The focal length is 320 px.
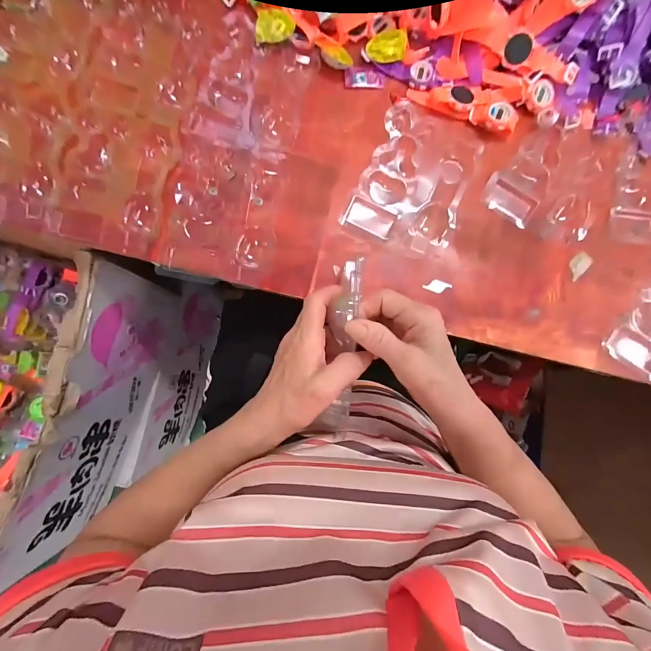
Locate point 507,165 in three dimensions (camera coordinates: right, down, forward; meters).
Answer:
(0.235, -0.206, 0.408)

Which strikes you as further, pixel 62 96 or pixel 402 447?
pixel 62 96

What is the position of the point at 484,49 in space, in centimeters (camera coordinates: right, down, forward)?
(20.8, -36.0, 41.4)

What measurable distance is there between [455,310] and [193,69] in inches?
17.86

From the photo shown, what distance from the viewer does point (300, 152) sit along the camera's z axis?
1.328 feet

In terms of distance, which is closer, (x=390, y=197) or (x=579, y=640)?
(x=579, y=640)

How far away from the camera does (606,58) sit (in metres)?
0.406

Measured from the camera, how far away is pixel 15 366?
0.643m

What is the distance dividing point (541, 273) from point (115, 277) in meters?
0.613

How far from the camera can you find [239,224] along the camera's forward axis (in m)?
0.386

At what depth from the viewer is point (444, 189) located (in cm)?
39.7

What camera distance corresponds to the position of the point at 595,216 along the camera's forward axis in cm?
40.3

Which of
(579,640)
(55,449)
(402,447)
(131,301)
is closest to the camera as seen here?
(579,640)

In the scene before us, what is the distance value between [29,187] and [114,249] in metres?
0.123

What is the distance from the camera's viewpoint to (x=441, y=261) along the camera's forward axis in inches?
15.80

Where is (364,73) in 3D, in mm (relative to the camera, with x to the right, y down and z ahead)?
(53, -338, 426)

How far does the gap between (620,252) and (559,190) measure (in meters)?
0.112

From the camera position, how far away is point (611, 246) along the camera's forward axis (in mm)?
407

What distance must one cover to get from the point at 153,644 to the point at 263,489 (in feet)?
0.298

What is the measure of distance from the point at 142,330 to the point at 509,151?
667mm

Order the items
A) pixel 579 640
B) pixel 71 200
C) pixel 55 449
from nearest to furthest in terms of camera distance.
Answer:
pixel 579 640 → pixel 71 200 → pixel 55 449

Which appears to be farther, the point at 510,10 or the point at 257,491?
the point at 510,10

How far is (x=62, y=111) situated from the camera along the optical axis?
1.276 feet
